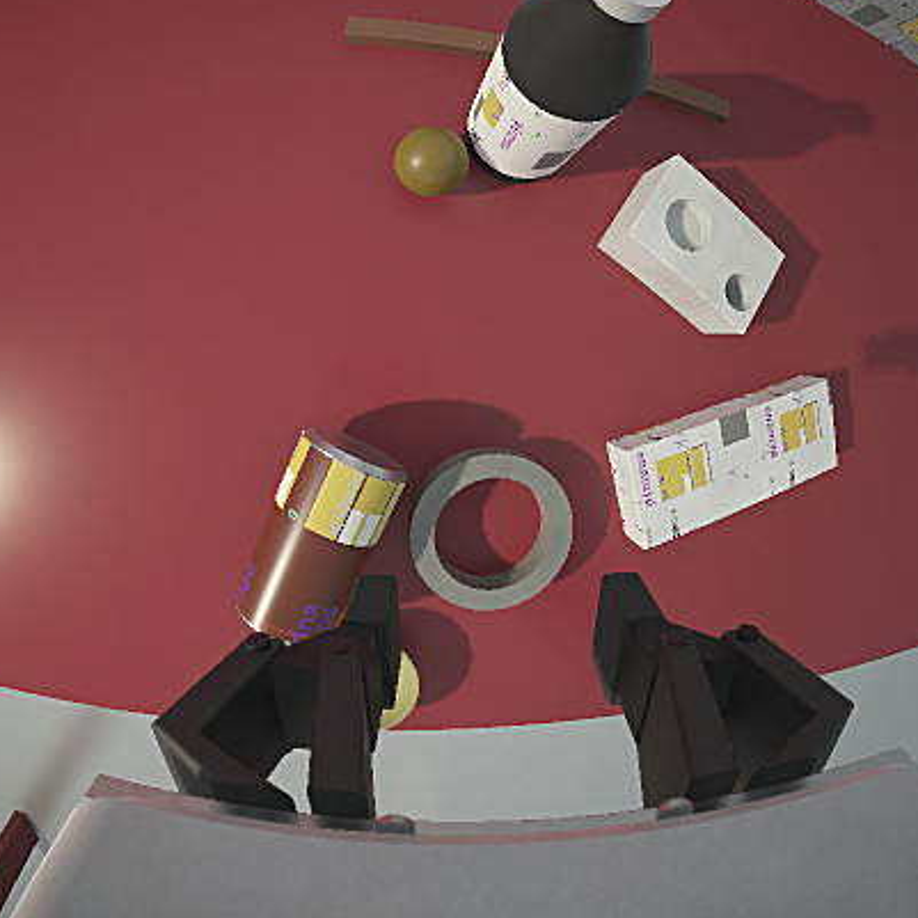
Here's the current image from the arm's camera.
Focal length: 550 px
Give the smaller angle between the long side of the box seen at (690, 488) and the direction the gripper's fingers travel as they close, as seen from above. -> About 17 deg.
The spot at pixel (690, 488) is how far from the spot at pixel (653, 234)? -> About 167 mm.
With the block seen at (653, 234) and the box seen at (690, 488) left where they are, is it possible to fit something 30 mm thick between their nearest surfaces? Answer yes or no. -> Yes.
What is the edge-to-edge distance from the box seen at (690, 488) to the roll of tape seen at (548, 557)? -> About 42 mm.
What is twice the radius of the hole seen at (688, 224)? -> About 34 mm.
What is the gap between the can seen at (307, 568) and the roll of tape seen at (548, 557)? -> About 15 mm.
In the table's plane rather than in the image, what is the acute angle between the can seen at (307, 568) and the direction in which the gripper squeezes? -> About 63 deg.
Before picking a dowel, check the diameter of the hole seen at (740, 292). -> About 25 mm.
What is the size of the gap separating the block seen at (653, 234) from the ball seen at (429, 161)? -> About 99 mm.
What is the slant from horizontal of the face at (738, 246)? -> About 0 deg.
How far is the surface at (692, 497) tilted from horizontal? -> About 0 deg.
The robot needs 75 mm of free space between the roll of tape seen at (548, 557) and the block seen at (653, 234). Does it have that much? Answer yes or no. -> Yes.
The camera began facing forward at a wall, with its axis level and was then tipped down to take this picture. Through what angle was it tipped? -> About 76 deg.
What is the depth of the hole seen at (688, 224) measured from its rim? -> About 12 mm.
